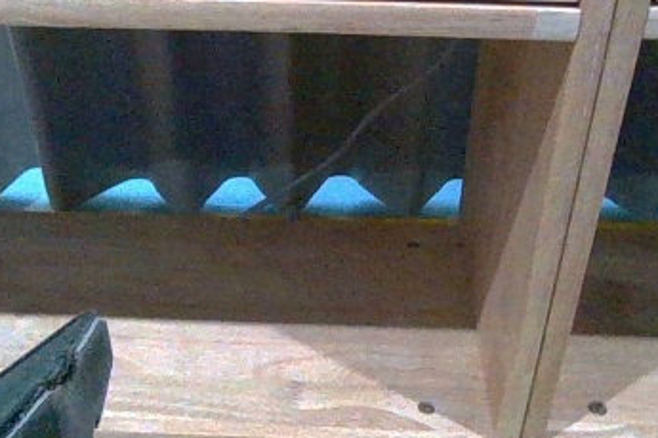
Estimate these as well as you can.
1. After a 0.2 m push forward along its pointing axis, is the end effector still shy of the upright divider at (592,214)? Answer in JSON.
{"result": true}
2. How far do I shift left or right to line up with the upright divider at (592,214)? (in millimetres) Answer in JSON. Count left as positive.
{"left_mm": -146}
